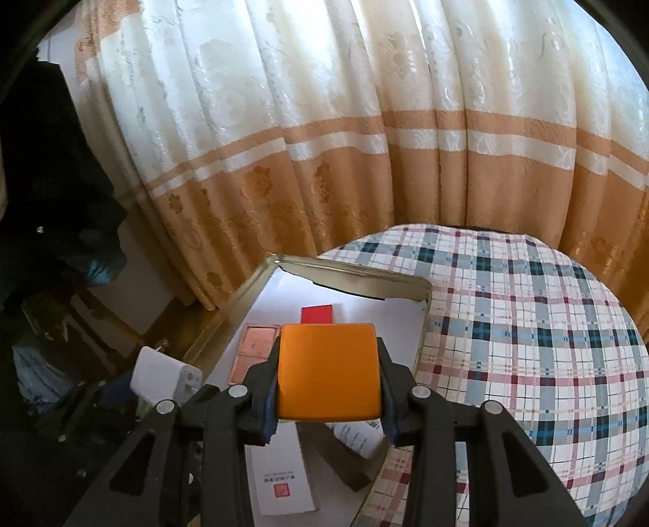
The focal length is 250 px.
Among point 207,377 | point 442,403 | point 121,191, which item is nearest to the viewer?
point 442,403

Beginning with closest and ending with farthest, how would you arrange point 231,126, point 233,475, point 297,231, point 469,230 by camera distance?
point 233,475, point 469,230, point 231,126, point 297,231

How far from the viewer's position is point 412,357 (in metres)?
0.213

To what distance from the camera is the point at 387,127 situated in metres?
0.350

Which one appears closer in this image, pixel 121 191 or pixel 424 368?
pixel 424 368

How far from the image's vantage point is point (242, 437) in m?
0.062

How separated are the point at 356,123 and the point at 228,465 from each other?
44.8 cm

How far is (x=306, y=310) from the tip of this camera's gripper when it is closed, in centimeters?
11.8

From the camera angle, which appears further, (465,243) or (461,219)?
(461,219)

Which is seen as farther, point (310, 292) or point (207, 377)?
point (310, 292)

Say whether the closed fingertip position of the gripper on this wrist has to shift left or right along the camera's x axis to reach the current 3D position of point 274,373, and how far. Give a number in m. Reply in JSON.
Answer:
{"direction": "left", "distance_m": 0.021}

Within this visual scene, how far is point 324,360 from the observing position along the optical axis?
88 mm

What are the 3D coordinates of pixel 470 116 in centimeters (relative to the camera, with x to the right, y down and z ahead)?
(20.5, -23.5, 25.6)

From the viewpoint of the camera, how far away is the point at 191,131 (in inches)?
18.93

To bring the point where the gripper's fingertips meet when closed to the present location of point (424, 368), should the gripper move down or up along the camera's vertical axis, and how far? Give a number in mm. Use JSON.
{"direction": "down", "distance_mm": 49}

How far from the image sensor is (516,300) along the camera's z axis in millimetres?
233

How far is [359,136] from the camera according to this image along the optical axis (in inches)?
14.92

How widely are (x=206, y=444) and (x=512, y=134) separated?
440 mm

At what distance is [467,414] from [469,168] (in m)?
0.374

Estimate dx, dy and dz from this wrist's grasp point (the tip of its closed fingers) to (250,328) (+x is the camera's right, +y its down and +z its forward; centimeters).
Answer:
(-8.3, 1.6, 12.4)

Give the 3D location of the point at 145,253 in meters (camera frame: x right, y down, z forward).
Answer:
(-0.919, -0.132, 1.015)

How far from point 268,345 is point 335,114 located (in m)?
0.426

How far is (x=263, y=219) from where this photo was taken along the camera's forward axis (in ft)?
1.945

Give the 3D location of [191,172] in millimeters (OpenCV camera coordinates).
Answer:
(-426, -335, 644)

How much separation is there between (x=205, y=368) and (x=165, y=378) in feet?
0.376

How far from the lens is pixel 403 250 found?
0.334 m

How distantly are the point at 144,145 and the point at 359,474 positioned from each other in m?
0.945
